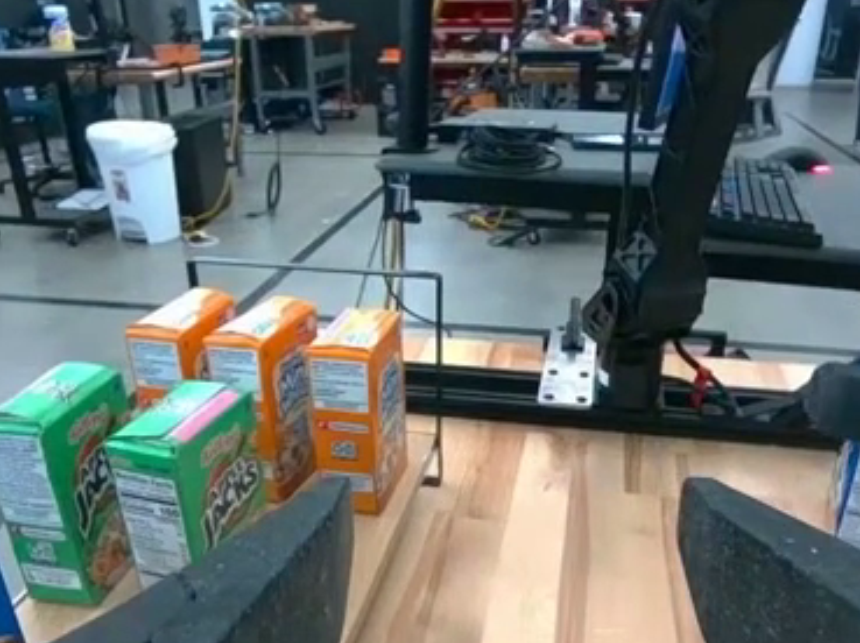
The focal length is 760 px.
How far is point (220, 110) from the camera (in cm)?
480.0
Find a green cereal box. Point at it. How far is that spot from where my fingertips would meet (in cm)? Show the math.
Where the fingertips would meet: pixel (519, 509), depth ≈ 11.0 cm
Green cereal box: pixel (40, 436), depth ≈ 38.2 cm
Forward = object depth - fingertip depth = 38.2 - 11.0 = 27.2 cm
Right of the fingertips ≈ -21.8 cm
Down from the fingertips ≈ 1.1 cm
Distance = √(forward² + right² + down²) = √(27.2² + (-21.8)² + 1.1²) = 34.9 cm
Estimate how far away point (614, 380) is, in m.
0.690
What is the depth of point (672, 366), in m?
0.797
